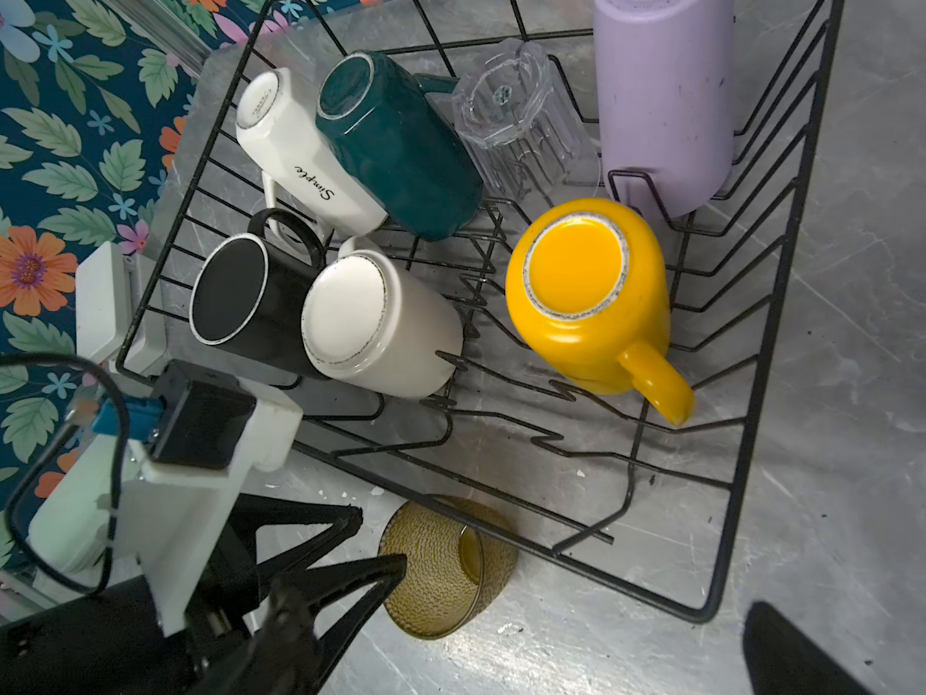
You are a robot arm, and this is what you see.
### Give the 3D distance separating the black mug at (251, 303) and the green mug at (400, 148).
14.0 cm.

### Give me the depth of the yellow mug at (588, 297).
19.9 cm.

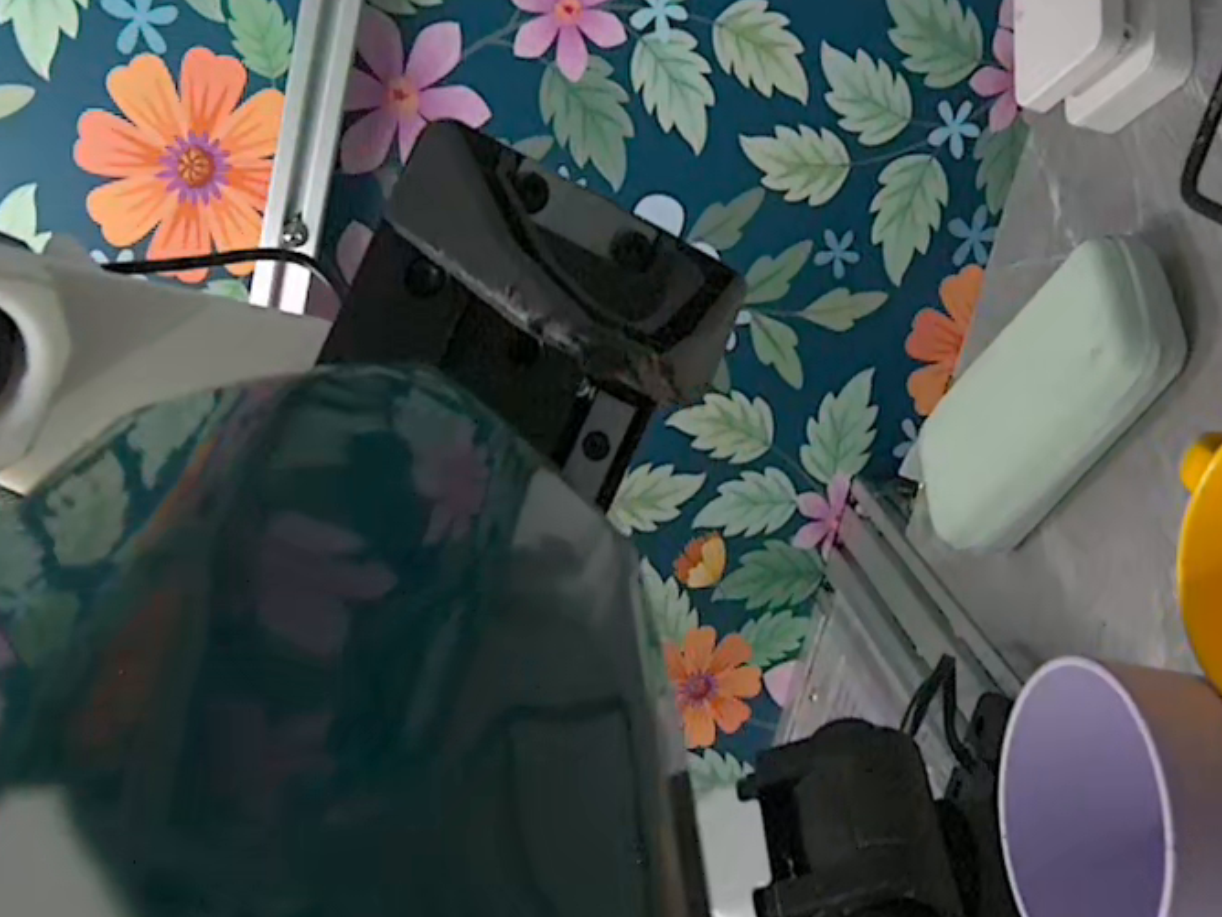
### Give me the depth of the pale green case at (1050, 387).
56.0 cm.

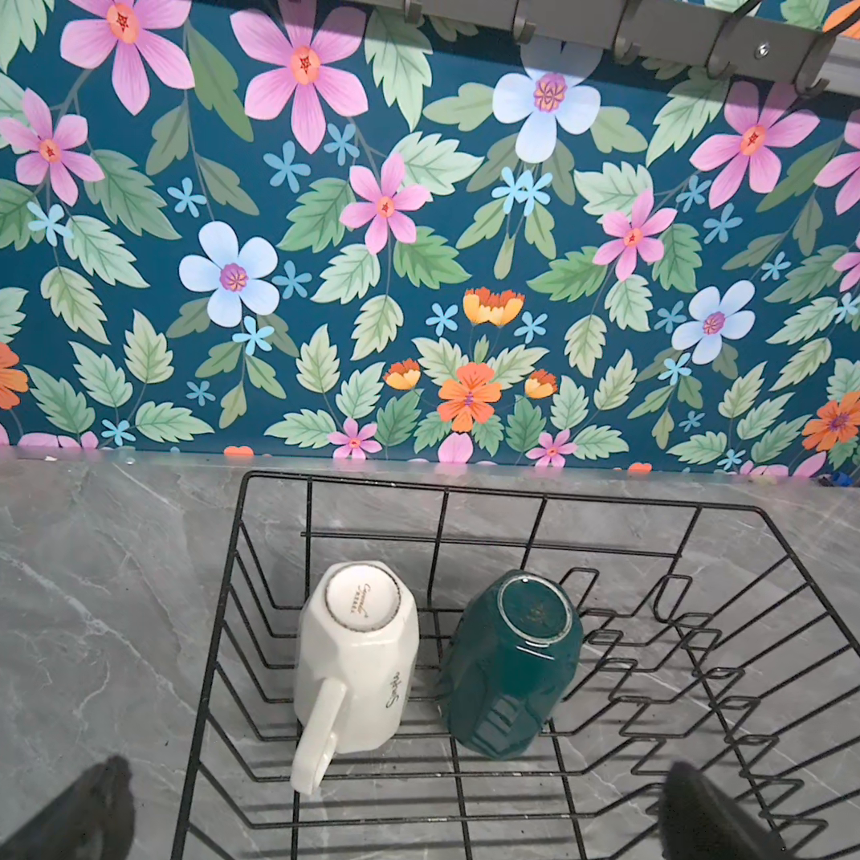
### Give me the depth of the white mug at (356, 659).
30.4 cm.

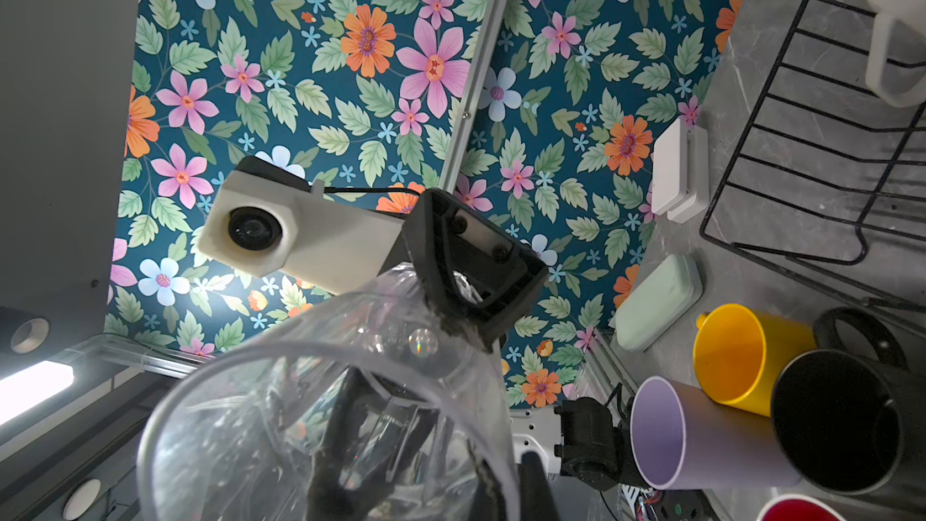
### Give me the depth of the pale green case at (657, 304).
53.6 cm.

